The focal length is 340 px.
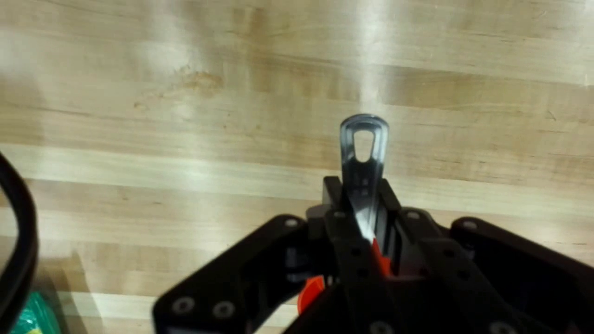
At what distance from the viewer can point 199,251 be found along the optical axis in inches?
11.18

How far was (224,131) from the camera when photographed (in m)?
0.25

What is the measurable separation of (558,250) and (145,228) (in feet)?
1.16

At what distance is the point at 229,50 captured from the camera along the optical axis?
22.8 cm

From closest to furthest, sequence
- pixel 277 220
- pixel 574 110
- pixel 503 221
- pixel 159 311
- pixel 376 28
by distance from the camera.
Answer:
pixel 159 311 < pixel 277 220 < pixel 376 28 < pixel 574 110 < pixel 503 221

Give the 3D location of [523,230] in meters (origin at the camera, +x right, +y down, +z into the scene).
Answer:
(0.192, 0.054, 0.290)

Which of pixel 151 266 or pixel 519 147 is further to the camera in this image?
pixel 151 266

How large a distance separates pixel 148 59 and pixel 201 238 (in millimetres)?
142

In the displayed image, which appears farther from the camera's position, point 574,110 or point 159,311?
point 574,110

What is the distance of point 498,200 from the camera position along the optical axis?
0.913 ft

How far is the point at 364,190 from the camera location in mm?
156

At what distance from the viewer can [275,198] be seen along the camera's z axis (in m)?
0.27

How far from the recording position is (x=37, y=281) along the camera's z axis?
290 mm

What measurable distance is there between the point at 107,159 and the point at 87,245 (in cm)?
8.1

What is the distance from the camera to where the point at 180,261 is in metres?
0.29

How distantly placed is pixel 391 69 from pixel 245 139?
0.12 meters

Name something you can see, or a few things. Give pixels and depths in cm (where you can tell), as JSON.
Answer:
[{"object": "orange cup", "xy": [310, 295]}, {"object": "handle", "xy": [364, 139], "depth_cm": 25.5}]

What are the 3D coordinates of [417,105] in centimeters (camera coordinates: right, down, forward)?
(8.7, -4.6, 24.7)
